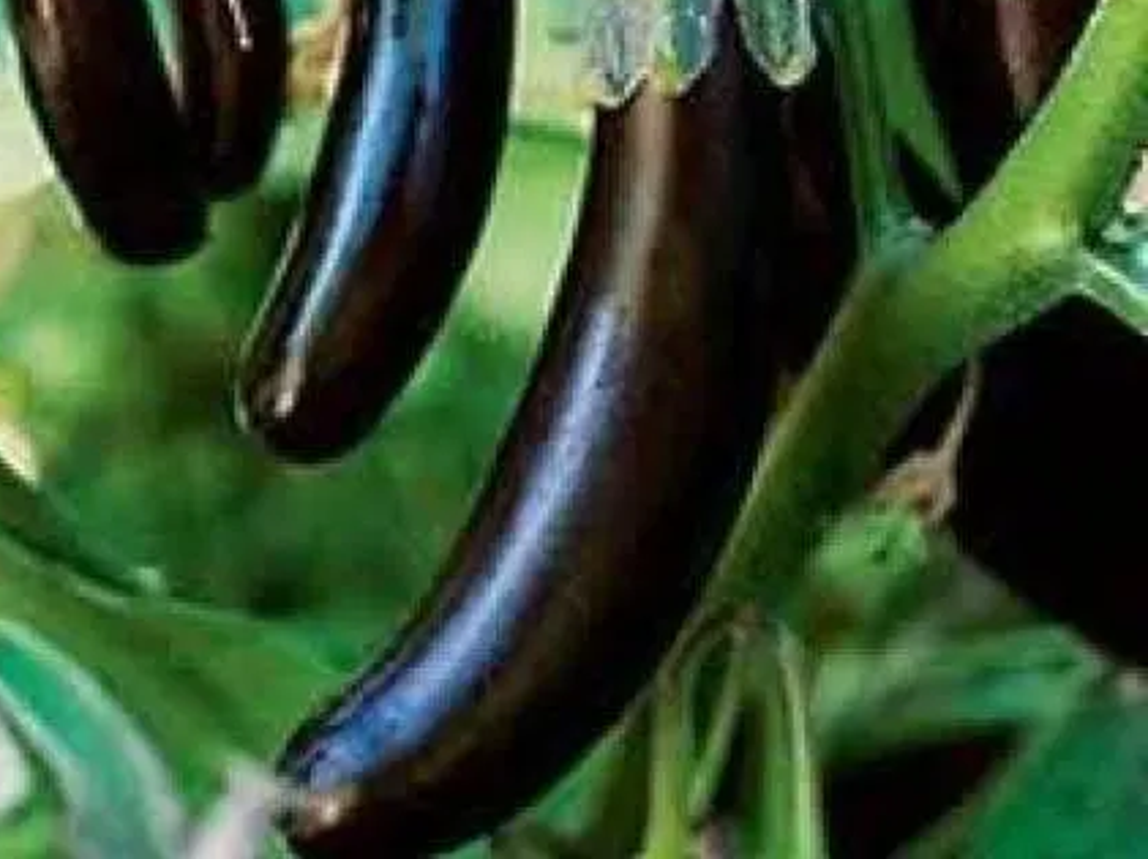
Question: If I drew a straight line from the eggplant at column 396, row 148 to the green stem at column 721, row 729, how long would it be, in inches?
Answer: It's about 6.7 inches.

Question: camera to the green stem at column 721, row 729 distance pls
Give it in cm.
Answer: I'd estimate 141.1 centimeters.

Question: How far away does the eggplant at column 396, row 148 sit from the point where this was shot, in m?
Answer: About 1.312 meters.

